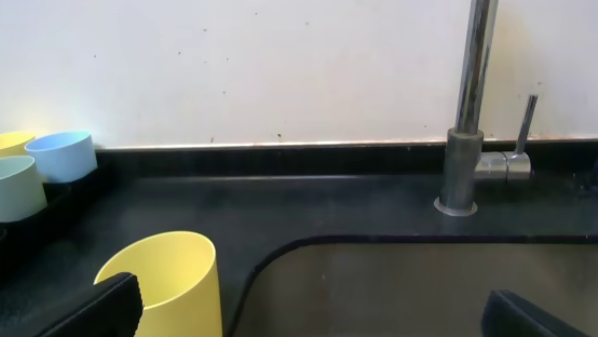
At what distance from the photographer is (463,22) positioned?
42.2 centimetres

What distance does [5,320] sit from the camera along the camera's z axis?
0.308 m

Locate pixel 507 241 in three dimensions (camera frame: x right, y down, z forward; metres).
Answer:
(0.213, 0.074, 0.349)

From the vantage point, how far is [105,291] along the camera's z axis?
0.085m

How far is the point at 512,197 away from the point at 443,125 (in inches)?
4.95

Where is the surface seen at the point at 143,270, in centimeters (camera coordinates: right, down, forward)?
(-11.4, 7.5, 26.0)

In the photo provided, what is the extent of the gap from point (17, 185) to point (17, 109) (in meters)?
0.206

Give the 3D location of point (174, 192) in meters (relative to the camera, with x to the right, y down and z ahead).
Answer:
(-0.172, 0.034, 0.494)

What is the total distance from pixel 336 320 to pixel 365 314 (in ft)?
0.098

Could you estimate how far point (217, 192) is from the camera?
0.484 metres

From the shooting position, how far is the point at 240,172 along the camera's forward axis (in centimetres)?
50.8

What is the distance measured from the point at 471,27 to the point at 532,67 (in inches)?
6.25

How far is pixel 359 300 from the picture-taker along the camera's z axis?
1.157ft

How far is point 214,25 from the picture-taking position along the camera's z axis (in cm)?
45.3

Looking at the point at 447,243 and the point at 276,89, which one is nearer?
the point at 447,243

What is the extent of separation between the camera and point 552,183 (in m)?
0.435

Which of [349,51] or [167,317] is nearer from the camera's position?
[167,317]

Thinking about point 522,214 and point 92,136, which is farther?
point 92,136

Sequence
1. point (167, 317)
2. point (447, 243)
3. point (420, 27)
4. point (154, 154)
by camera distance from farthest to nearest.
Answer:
point (154, 154) → point (420, 27) → point (447, 243) → point (167, 317)

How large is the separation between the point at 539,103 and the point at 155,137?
533 millimetres

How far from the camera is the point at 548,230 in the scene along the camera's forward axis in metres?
0.352

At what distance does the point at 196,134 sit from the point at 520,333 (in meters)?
0.490

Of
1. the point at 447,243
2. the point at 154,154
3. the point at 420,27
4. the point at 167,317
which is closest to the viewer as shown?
the point at 167,317
